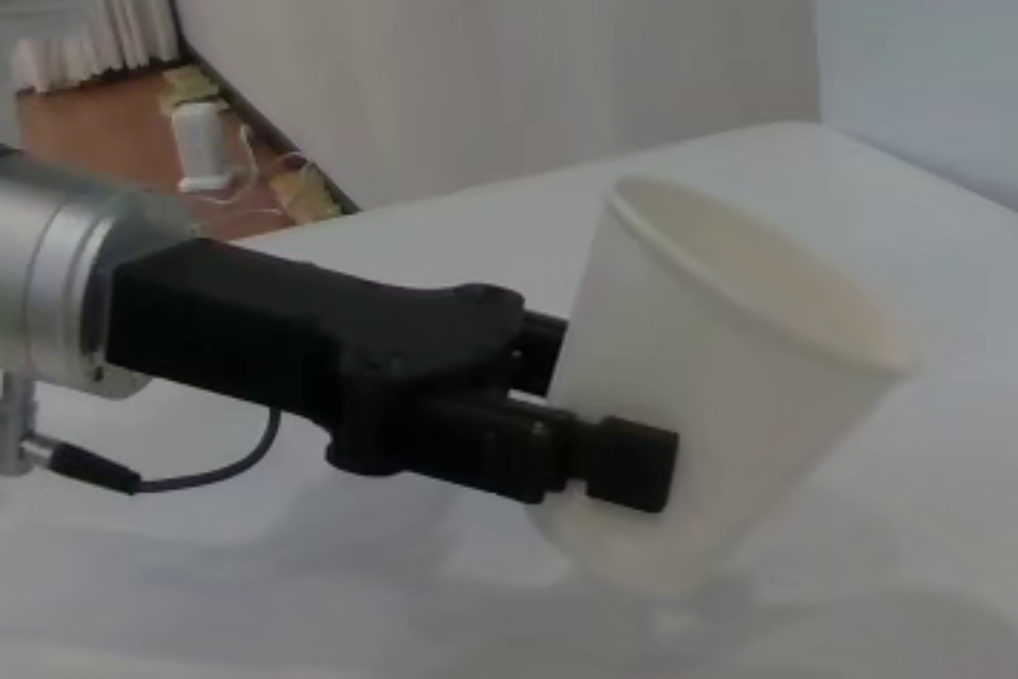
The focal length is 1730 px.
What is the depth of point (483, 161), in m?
1.724
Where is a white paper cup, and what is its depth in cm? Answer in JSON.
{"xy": [715, 333], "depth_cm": 38.0}
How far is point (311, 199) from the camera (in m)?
2.736
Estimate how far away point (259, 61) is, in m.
2.609
